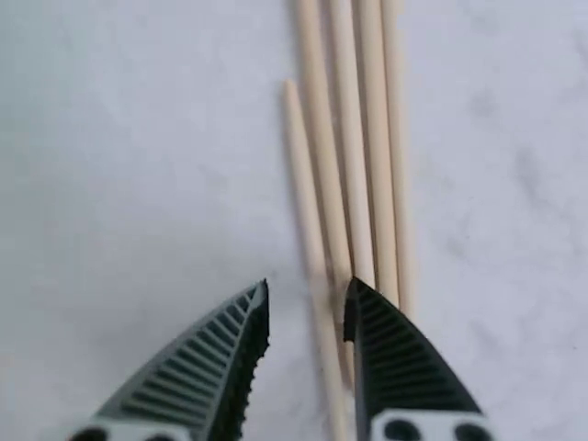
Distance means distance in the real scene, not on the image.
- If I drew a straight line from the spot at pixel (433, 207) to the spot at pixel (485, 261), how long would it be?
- Roughly 27 millimeters.
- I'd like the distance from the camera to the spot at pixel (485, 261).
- 142 millimeters, roughly.
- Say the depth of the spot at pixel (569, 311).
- 147 millimeters, roughly.
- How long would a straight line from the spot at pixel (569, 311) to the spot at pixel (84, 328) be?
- 173 millimeters or so.
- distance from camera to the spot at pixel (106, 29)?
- Roughly 123 millimeters from the viewpoint.
